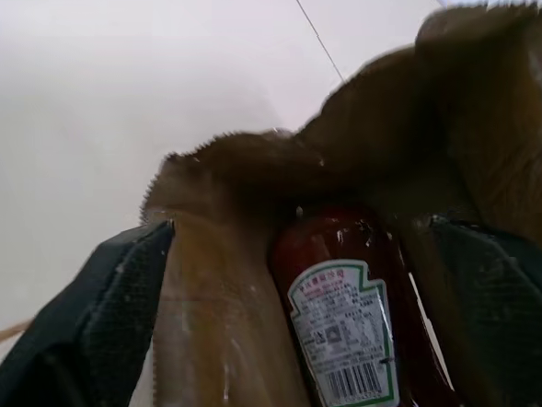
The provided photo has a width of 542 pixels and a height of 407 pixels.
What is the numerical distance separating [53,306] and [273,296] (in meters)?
0.117

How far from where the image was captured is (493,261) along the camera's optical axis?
0.242 feet

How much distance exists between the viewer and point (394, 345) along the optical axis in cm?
15.6

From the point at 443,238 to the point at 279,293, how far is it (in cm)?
9.7

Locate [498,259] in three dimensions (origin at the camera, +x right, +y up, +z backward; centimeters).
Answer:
(4.5, -1.1, -7.2)

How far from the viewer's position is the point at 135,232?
8.6 cm

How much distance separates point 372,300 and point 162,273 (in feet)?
0.338

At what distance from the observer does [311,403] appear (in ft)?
0.529

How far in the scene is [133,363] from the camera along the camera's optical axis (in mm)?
72

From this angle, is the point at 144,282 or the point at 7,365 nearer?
the point at 7,365

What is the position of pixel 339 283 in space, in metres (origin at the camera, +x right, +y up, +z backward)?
(0.031, -0.036, -0.164)

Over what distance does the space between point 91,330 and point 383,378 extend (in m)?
0.132

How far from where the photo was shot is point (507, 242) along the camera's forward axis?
7.5cm

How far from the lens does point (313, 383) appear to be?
0.163 metres

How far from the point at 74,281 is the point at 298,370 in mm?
123

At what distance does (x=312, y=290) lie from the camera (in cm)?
16.7

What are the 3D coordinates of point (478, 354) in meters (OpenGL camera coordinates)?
(0.045, -0.033, -0.080)

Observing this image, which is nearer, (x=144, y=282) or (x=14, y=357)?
(x=14, y=357)

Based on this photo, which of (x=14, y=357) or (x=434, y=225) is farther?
(x=434, y=225)

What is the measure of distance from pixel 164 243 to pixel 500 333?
7.7cm

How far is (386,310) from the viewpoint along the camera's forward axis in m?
0.159
